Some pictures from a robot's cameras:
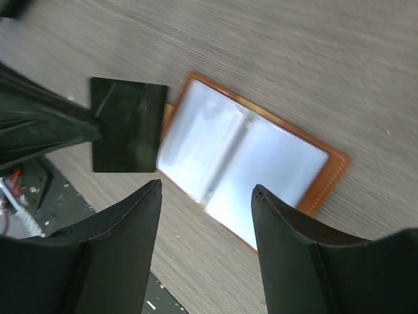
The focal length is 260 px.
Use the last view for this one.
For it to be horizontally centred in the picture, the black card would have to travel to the right.
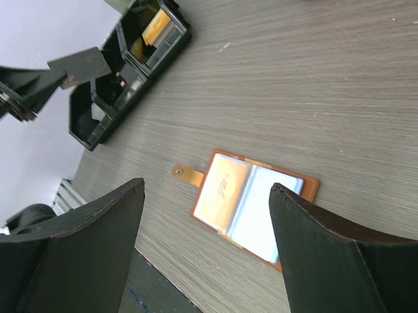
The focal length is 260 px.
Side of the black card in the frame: left.
